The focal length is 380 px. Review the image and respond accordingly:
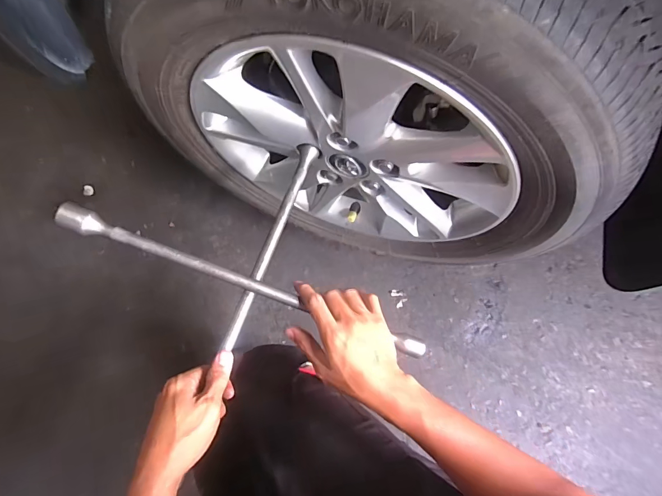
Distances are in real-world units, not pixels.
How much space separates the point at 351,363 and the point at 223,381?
0.466 feet

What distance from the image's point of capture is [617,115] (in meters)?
0.300

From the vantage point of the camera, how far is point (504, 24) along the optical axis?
254mm

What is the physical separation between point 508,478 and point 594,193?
11.91 inches

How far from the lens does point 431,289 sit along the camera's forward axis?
86.2 cm

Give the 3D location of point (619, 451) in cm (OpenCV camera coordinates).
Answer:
(58.3, 41.3, 77.9)

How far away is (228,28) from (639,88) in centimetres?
34.0

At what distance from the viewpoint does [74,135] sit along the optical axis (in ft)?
3.236

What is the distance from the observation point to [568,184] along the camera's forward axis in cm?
37.6

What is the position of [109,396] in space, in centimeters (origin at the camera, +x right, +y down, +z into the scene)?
(-49.0, 32.8, 85.2)

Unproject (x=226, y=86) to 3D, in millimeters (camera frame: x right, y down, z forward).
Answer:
(-123, -190, 452)

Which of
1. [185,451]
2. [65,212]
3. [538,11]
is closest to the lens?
[538,11]

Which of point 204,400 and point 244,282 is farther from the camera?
point 244,282

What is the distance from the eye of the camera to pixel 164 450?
35.5 centimetres

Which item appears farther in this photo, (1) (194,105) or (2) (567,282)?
(2) (567,282)

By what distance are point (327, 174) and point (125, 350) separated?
64.5 cm

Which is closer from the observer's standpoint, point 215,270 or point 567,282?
point 215,270

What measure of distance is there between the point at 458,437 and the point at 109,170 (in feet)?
3.260

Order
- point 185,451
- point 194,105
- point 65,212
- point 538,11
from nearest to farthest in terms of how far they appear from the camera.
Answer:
point 538,11 → point 185,451 → point 65,212 → point 194,105

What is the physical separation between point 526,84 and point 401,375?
321 mm

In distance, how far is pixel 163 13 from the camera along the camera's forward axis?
0.342m

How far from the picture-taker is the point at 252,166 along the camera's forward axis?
0.663 m

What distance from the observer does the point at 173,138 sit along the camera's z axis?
1.902 ft
